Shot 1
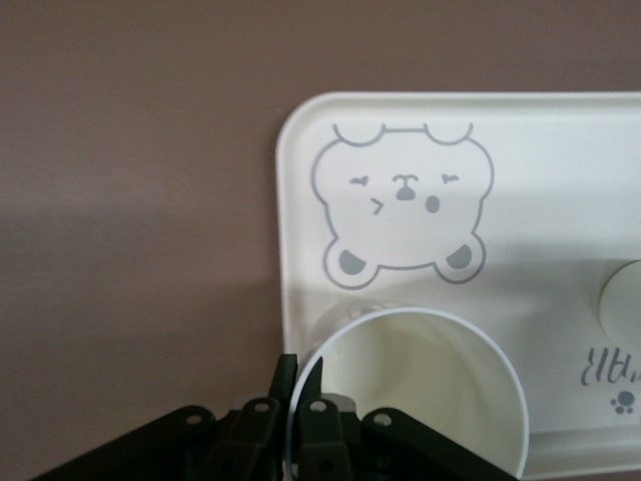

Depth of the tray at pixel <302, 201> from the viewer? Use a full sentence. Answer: The distance between the camera and the tray at pixel <302, 201> comes out to 8.3 inches.
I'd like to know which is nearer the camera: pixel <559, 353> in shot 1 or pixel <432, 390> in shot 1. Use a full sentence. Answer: Of pixel <559, 353> in shot 1 and pixel <432, 390> in shot 1, the camera is closer to pixel <432, 390> in shot 1.
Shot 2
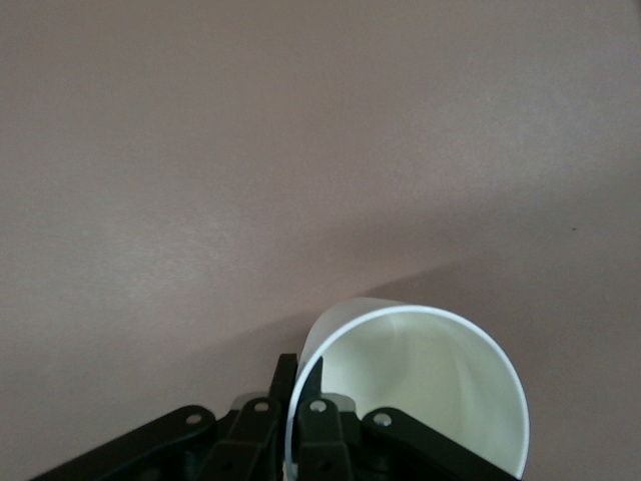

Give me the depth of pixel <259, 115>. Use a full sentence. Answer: The estimated depth of pixel <259, 115> from the camera is 9.5 inches.
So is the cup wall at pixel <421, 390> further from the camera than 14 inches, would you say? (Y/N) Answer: N
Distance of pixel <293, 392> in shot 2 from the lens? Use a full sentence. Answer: From the lens, pixel <293, 392> in shot 2 is about 5.0 inches away.
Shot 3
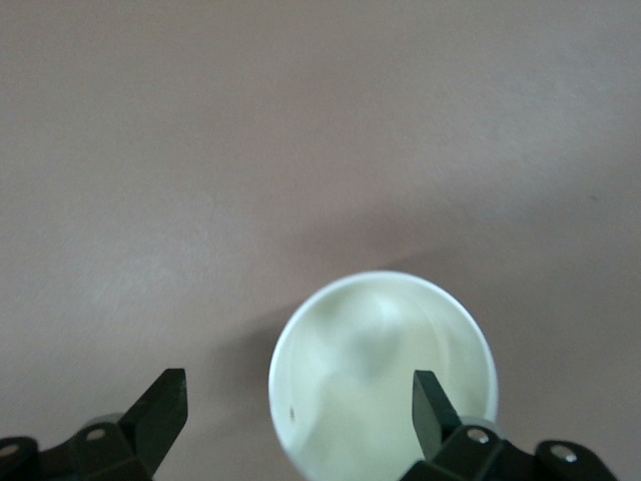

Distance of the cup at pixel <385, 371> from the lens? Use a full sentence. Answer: In this image, the depth of the cup at pixel <385, 371> is roughly 8.3 inches.
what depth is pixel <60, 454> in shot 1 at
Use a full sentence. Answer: The depth at pixel <60, 454> in shot 1 is 8.3 inches.
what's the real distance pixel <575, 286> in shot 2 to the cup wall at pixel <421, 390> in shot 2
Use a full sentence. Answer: distance from pixel <575, 286> in shot 2 to the cup wall at pixel <421, 390> in shot 2 is roughly 5.1 inches
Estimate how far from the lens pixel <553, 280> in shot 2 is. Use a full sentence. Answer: The range from the camera to pixel <553, 280> in shot 2 is 9.7 inches.
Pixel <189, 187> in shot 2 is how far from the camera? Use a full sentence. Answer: Pixel <189, 187> in shot 2 is at a depth of 9.4 inches.
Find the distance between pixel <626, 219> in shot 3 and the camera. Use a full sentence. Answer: The distance from the camera to pixel <626, 219> in shot 3 is 8.7 inches.
